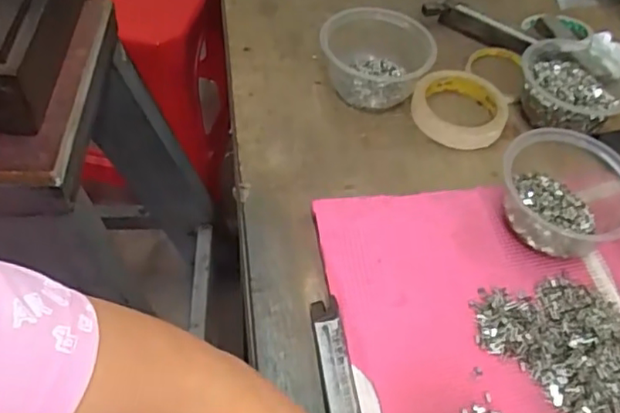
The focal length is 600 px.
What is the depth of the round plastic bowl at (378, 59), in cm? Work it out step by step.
Opposite edges: (320, 47), (436, 47)
Actual size ≈ 12.1 cm
Size in the image = 436 − 320 = 116 px
Depth = focal length × actual size ÷ size in the image = 600 × 12.1 ÷ 116 = 62.6 cm
